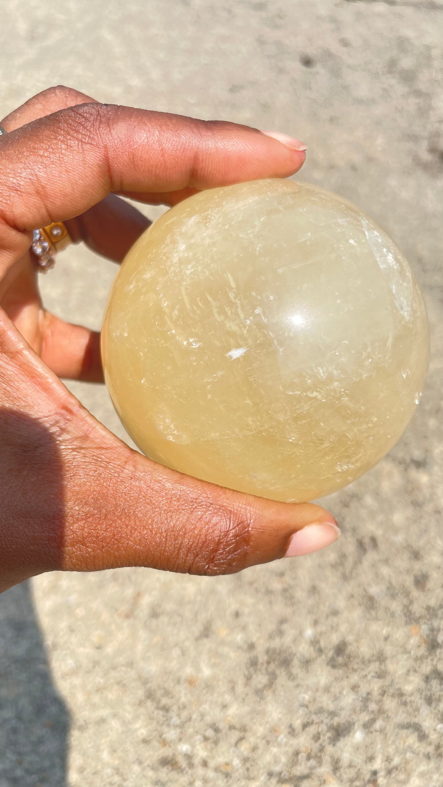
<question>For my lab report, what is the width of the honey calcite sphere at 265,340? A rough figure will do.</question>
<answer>~75 millimetres</answer>
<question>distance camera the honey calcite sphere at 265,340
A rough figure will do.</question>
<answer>~189 millimetres</answer>
